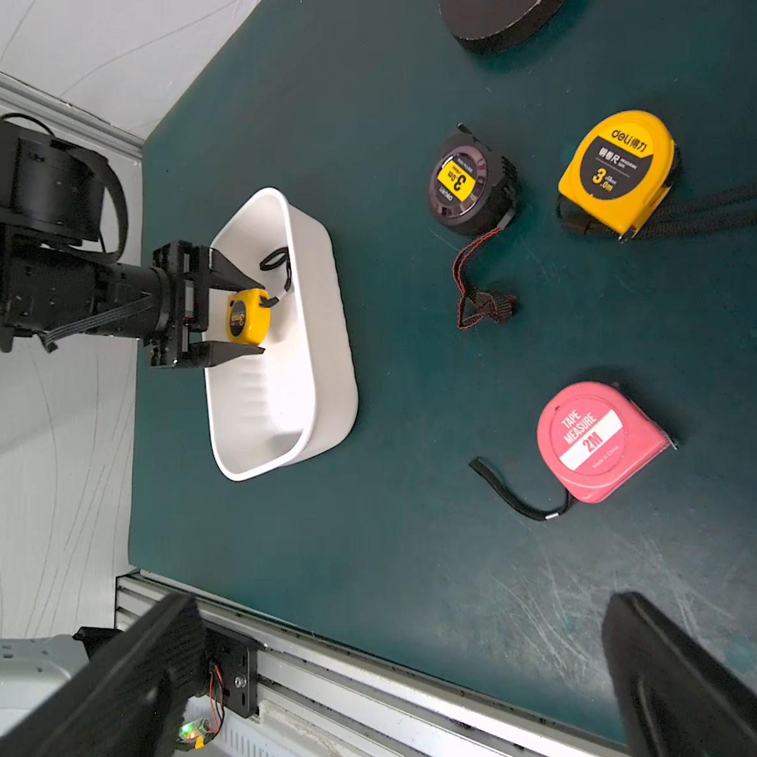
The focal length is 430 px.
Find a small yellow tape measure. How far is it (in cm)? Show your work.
Location: (616, 181)
Edges: (584, 138), (664, 196)
Span in the image = √((664 − 584)² + (196 − 138)²) = 99 px
Actual span ≈ 5.9 cm
Depth = focal length × actual span / span in the image = 430 × 5.9 / 99 = 25.6 cm
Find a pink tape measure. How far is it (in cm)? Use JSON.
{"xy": [599, 438], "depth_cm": 24.3}
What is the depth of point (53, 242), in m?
0.30
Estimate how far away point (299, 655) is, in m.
0.41
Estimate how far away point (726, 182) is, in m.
0.24
